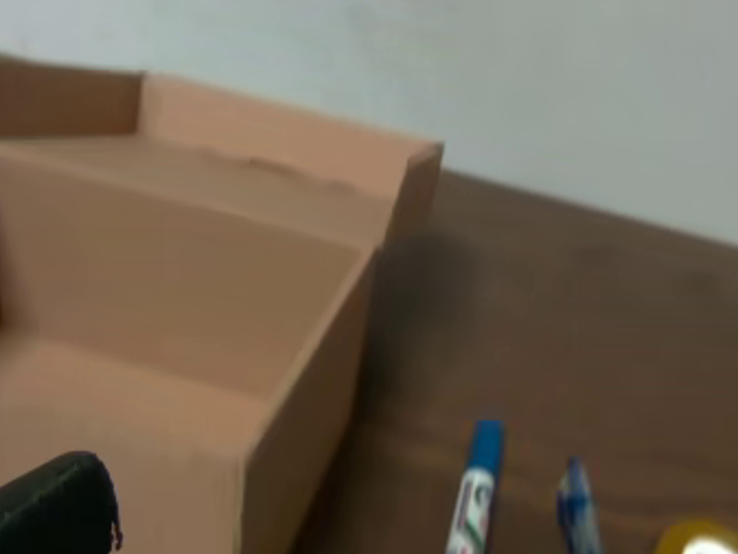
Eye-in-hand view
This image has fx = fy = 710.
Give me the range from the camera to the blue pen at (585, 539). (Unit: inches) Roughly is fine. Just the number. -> 12
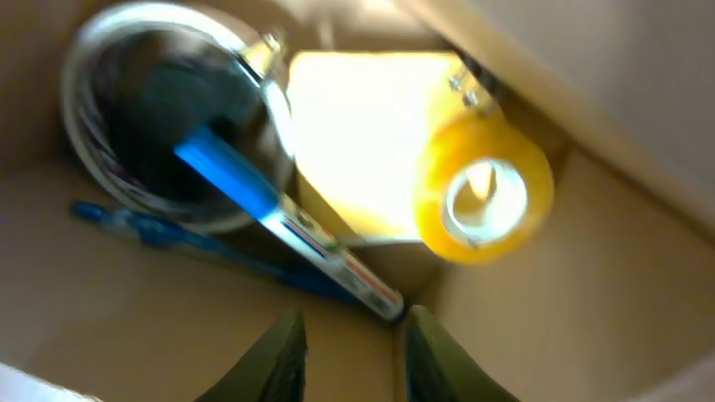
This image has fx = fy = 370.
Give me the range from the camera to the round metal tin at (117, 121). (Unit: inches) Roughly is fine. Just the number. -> 6
